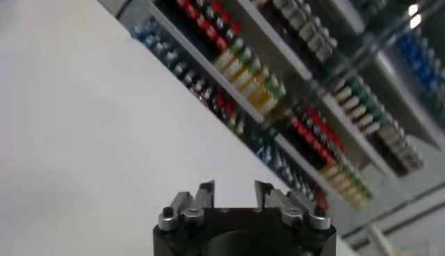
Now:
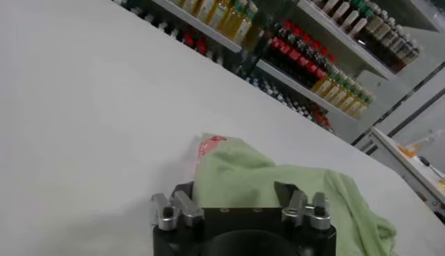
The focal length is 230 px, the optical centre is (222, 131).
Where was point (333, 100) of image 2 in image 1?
[337, 186]
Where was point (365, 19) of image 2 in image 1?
[377, 123]
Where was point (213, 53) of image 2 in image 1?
[237, 115]
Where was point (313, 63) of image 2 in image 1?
[325, 149]
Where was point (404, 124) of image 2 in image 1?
[402, 225]
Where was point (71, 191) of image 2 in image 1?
out of view
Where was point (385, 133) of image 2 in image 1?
[381, 231]
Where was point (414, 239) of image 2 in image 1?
out of view
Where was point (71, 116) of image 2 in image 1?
[150, 198]
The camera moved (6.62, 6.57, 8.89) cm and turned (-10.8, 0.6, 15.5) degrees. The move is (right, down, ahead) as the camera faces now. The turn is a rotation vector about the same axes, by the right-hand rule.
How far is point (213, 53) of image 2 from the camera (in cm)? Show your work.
Match in image 1: (237, 115)
Lens distortion: small
Without the rotation = (237, 115) rotated by (10.8, -0.6, -15.5) degrees = (224, 68)
Parallax in y = 68 - 53 = 15 px
Pixels from centre = 68 - 131 = -63 px
Depth = (focal length * move down - pixels from centre * move ahead) / parallax = (230 * 6.57 - (-63) * 8.89) / 15 = (1511.1 - (-560.07)) / 15 = 2071.17 / 15 = 138.1 cm
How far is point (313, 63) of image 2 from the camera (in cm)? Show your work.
Match in image 1: (325, 149)
Lens distortion: small
Without the rotation = (325, 149) rotated by (10.8, -0.6, -15.5) degrees = (319, 78)
Parallax in y = 78 - 63 = 15 px
Pixels from centre = 78 - 131 = -53 px
Depth = (focal length * move down - pixels from centre * move ahead) / parallax = (230 * 6.57 - (-53) * 8.89) / 15 = (1511.1 - (-471.17)) / 15 = 1982.27 / 15 = 132.2 cm
